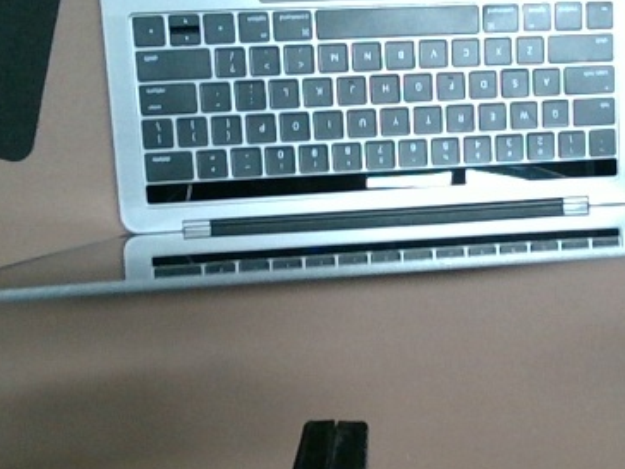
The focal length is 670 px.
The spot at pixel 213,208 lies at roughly 37.8 cm from the camera.
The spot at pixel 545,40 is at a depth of 36.7 cm.
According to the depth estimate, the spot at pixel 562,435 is 40.4 cm from the camera.
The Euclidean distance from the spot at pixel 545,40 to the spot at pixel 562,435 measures 24.0 cm.
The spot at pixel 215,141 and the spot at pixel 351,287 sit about 11.4 cm from each other.
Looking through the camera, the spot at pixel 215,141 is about 37.2 cm away.
